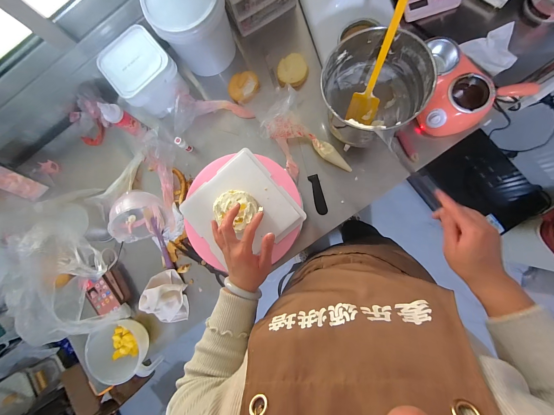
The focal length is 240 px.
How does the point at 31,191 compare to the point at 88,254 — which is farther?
the point at 31,191

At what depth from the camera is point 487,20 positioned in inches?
27.27

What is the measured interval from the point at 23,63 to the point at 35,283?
1.919 ft

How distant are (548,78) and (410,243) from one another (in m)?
0.865

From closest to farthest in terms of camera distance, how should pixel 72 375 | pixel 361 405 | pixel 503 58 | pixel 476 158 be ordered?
1. pixel 361 405
2. pixel 503 58
3. pixel 476 158
4. pixel 72 375

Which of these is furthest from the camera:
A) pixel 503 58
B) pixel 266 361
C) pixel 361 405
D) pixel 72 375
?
pixel 72 375

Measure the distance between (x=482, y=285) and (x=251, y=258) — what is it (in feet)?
1.177

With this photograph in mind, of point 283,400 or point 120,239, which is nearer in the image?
point 283,400

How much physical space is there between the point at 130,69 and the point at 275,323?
29.52 inches

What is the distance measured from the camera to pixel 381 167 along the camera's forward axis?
25.33 inches

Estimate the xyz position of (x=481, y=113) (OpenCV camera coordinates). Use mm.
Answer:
(497, -229, 582)

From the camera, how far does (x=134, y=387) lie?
4.300 ft

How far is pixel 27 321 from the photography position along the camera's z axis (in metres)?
0.630

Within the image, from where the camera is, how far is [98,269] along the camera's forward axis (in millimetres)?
556

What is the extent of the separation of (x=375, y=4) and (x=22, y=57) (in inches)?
38.04

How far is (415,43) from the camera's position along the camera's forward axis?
499 millimetres

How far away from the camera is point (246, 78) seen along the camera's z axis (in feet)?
2.373

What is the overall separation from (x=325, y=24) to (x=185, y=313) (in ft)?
3.093

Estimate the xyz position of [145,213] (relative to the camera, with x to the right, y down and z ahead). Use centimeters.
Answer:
(-39.6, 1.7, 72.2)

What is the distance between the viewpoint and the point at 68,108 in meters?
0.775

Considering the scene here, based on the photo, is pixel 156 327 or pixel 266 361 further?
pixel 156 327

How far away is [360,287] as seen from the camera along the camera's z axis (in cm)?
35.2

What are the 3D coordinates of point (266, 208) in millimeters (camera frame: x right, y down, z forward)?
(-25, 3, 576)
